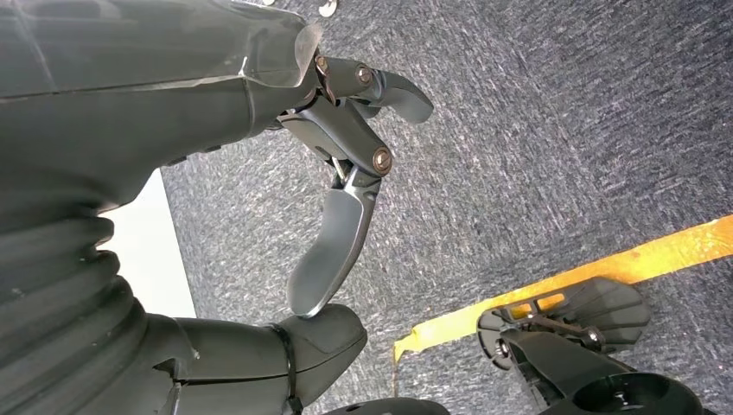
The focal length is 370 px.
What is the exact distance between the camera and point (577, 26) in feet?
1.50

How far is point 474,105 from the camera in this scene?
53.4cm

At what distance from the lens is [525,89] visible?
0.49m

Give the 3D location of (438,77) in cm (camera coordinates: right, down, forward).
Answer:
(10.9, -19.4, 56.8)

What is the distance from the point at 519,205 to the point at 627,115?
6.24 inches

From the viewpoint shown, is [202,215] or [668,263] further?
[202,215]

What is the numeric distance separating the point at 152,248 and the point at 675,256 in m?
1.14

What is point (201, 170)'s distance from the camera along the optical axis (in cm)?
103.5

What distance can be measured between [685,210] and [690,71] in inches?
5.86

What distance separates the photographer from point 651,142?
0.41 meters

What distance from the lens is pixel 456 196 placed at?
550 millimetres

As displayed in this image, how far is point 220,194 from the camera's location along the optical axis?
3.201ft

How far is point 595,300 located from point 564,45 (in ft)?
1.05

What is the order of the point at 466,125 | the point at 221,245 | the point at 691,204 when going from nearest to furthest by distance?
the point at 691,204
the point at 466,125
the point at 221,245

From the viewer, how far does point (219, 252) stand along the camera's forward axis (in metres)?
0.97

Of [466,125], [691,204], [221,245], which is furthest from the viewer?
[221,245]

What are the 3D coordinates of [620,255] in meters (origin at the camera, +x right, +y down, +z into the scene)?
(0.303, 0.061, 0.443)

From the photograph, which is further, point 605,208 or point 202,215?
point 202,215

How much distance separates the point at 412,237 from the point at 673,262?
0.33 m

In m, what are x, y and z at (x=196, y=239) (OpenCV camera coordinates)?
(-0.477, 0.099, 1.039)

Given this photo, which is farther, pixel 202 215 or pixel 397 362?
pixel 202 215

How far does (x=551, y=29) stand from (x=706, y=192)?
25.8 cm

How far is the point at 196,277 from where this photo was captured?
1.03 metres
